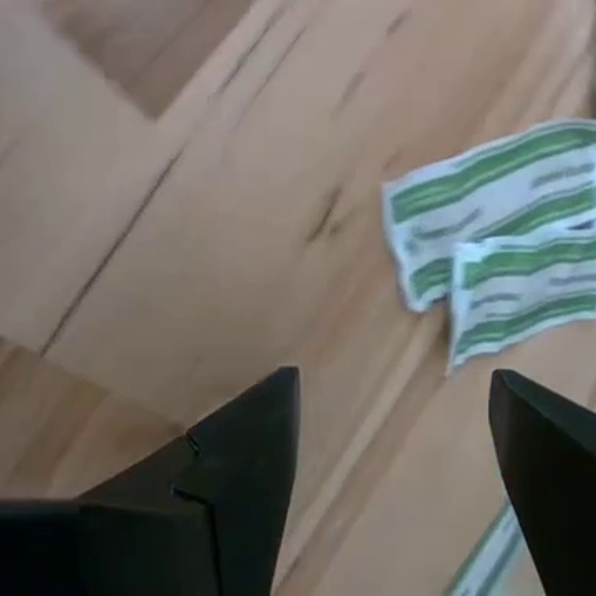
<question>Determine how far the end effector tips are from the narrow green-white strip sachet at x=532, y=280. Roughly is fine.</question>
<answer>6 centimetres.</answer>
